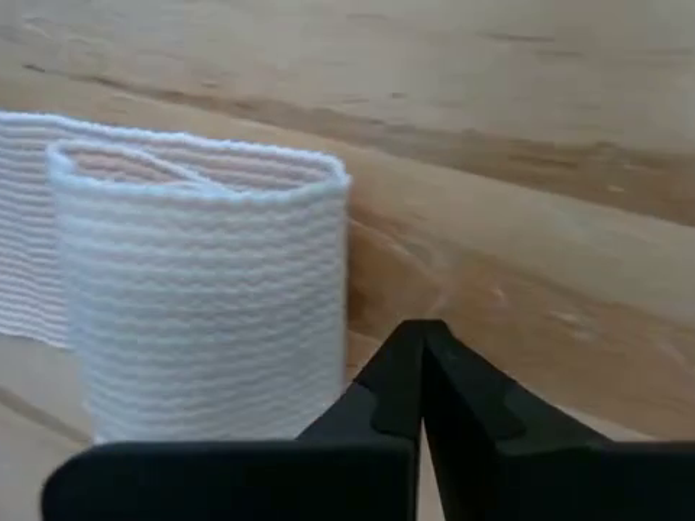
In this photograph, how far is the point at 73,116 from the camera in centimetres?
12.5

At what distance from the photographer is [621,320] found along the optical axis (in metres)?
0.084

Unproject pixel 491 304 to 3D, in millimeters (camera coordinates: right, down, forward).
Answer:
(30, 9, 94)

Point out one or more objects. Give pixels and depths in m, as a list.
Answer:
- roll [197, 306]: 0.101 m

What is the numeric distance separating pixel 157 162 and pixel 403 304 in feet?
0.212

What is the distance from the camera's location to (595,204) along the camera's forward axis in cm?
8.0

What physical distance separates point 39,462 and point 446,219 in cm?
19.3

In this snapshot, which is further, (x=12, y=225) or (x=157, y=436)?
(x=12, y=225)

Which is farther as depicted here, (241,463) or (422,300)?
(422,300)

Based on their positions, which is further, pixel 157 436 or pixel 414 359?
pixel 157 436

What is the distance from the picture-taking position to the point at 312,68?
9.4 cm

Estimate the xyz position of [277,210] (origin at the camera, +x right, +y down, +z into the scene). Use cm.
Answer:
(-1.4, -1.0, 9.4)

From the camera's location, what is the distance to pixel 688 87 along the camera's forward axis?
0.070 m

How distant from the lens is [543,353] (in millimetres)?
93

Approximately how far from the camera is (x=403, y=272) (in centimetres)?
10.0

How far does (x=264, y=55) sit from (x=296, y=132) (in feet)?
0.054

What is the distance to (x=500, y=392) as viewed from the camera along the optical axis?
7.0cm
